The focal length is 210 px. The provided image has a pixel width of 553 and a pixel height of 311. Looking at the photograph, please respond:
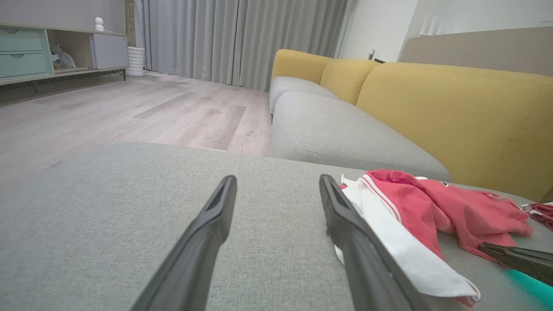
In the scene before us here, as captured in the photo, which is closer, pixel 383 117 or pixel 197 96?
pixel 383 117

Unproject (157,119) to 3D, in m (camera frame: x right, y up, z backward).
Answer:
(-0.863, 0.331, -1.515)

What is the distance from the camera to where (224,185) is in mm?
97

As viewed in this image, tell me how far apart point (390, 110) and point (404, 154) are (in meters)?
0.600

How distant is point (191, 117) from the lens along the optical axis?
65.70 inches

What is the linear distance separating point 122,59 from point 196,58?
1.229 meters

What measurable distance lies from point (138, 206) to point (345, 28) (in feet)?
11.787

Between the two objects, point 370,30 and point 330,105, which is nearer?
point 330,105

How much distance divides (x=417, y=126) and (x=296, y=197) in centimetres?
89.9

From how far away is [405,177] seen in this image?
27.3 centimetres

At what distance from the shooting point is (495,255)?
9.36 inches

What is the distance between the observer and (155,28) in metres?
3.067

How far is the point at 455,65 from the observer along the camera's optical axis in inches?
44.73

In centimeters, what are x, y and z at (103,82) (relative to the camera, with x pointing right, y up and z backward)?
(-183.1, 86.9, -216.9)

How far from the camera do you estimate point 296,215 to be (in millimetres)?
259

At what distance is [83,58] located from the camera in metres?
1.872

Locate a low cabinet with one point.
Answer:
(26, 56)

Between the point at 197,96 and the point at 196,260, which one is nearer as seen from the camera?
the point at 196,260
